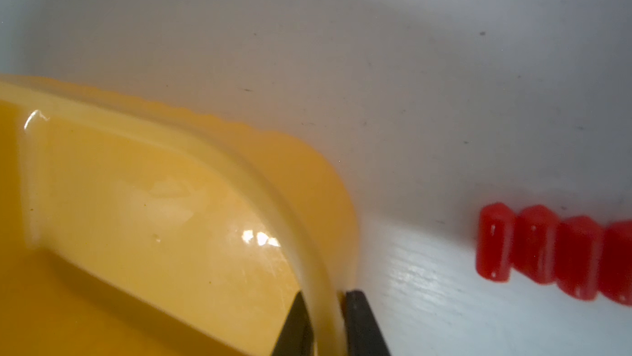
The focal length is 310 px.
Q1. Along the direction of approach, how far does the yellow tray at 111,234 lie ahead of the tips, in centimetres? No need to be exact. Tell me briefly.
A1. 8 centimeters forward.

Q2. The yellow tray at 111,234, relative to the gripper: left side or right side? Tell me briefly.
A2. Left.

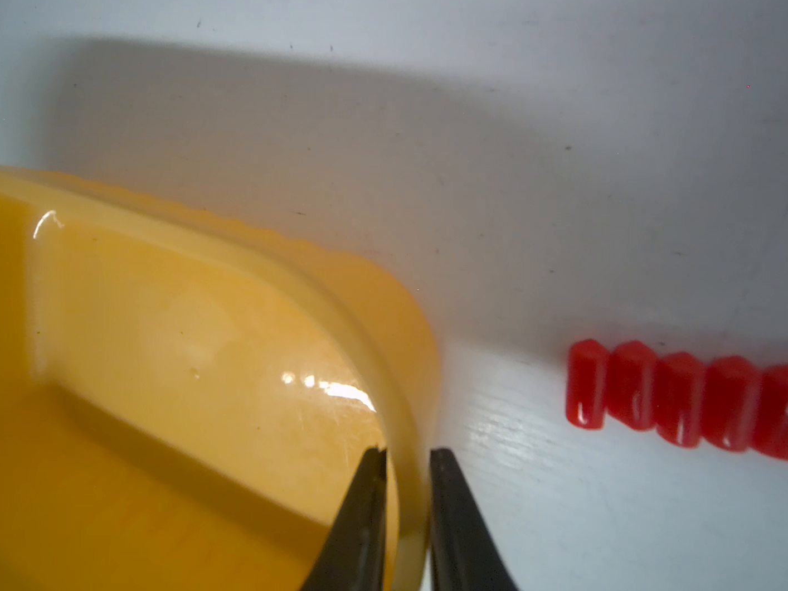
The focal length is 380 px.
Q3. Along the direction of approach, how far does the yellow tray at 137,374 lie ahead of the tips, in centimetres? No need to be exact. Tell me briefly.
A3. 8 centimeters forward.

Q4. The yellow tray at 137,374, relative to the gripper: left side or right side? Tell me briefly.
A4. Left.

